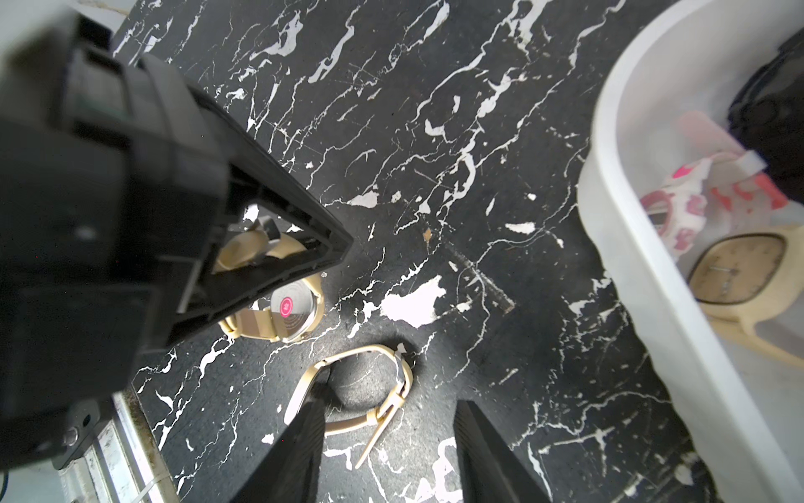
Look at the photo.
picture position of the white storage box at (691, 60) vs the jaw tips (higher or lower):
higher
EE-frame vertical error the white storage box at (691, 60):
up 4 inches
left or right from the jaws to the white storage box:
right
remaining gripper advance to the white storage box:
3 inches
